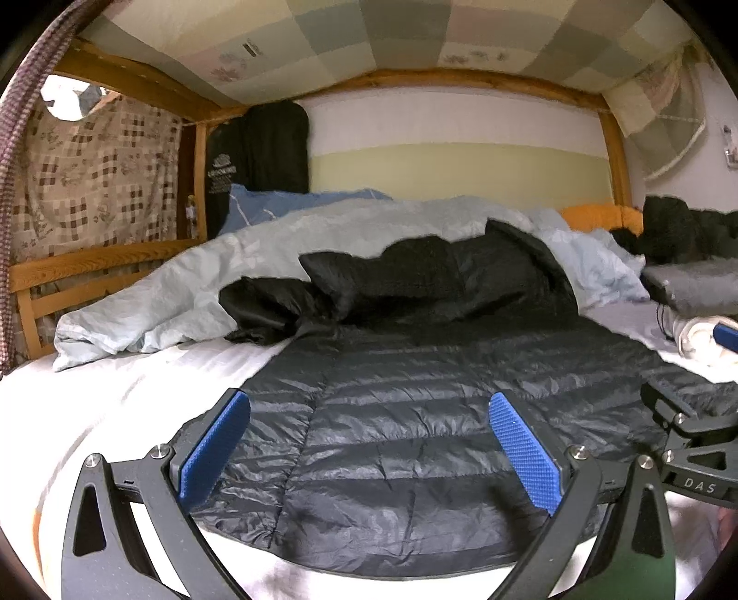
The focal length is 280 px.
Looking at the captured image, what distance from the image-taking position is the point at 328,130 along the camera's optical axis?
101.7cm

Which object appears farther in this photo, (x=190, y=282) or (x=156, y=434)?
(x=190, y=282)

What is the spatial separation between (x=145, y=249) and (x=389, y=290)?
3.045 ft

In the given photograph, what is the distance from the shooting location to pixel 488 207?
0.78 m

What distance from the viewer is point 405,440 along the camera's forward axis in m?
0.19

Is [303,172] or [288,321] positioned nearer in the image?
[288,321]

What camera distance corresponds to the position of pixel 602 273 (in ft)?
1.70

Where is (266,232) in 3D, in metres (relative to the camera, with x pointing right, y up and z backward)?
(-0.279, 0.211, -0.732)

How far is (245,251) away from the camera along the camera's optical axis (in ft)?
2.28

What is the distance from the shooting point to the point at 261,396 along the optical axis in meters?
0.27

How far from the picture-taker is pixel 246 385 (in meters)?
0.29

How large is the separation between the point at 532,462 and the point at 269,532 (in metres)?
0.14

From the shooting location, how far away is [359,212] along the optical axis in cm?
77.7

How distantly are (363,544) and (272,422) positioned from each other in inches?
5.65

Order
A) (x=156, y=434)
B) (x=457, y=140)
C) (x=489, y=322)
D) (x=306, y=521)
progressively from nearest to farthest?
(x=306, y=521)
(x=156, y=434)
(x=489, y=322)
(x=457, y=140)

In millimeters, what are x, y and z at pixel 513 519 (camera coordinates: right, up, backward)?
(77, -111, -103)

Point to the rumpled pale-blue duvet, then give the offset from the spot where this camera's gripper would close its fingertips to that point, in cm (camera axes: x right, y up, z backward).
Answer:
[277,245], offset (-23.5, 20.0, -57.2)

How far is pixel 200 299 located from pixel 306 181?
0.73 metres
